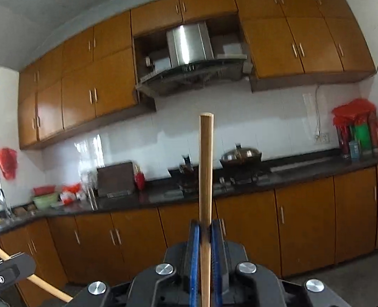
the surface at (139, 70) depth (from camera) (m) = 1.73
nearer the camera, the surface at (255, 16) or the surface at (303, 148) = surface at (255, 16)
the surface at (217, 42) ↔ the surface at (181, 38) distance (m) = 0.44
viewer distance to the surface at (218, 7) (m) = 1.51
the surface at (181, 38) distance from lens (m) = 1.61
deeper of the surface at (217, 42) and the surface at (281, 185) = surface at (217, 42)
